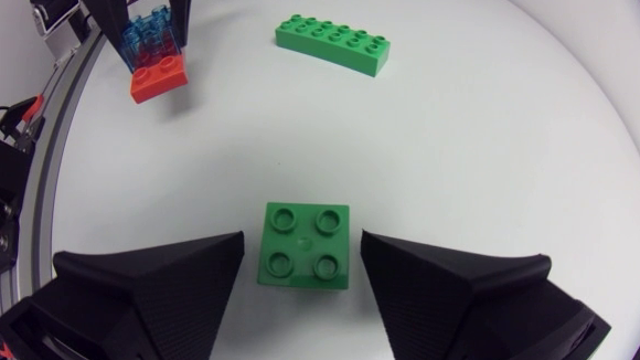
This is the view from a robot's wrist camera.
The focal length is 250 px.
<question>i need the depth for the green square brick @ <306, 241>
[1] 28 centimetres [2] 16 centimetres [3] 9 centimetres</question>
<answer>3</answer>
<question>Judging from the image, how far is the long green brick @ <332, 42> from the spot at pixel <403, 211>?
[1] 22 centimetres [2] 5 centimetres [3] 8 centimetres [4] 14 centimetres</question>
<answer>4</answer>
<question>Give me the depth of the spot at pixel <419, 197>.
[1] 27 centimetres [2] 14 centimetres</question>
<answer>2</answer>
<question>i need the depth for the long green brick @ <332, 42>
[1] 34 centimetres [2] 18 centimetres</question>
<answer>2</answer>
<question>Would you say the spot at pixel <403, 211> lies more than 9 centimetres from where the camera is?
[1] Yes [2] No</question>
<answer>1</answer>
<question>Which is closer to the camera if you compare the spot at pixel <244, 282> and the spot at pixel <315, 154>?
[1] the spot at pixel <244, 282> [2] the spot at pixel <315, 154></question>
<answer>1</answer>
